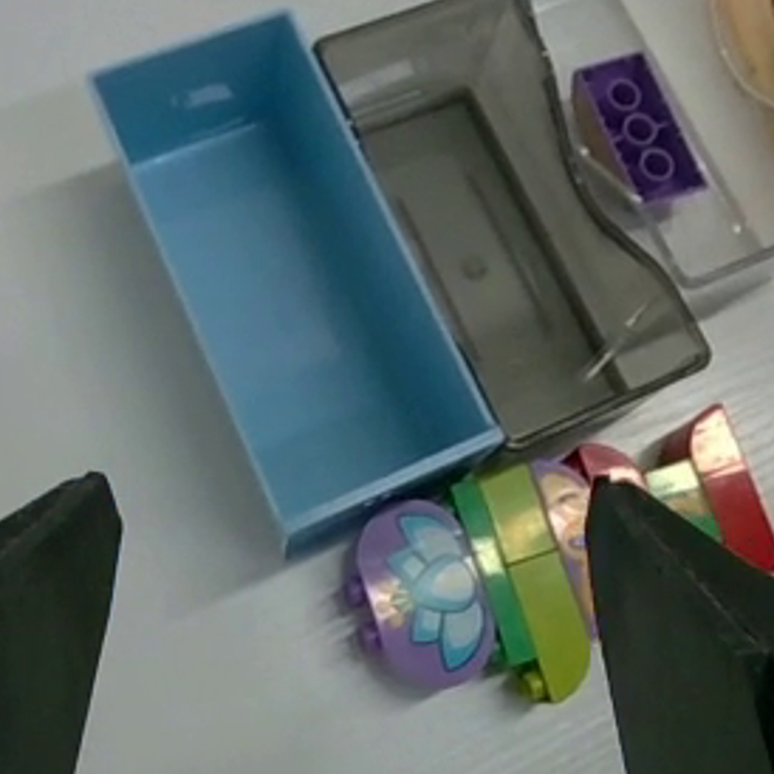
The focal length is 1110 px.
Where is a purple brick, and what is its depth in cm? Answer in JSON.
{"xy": [622, 108], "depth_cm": 43.8}
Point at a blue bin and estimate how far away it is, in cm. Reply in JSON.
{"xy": [346, 385], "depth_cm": 41.3}
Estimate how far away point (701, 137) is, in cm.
46.7
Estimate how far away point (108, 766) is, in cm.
36.7
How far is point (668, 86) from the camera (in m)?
0.473
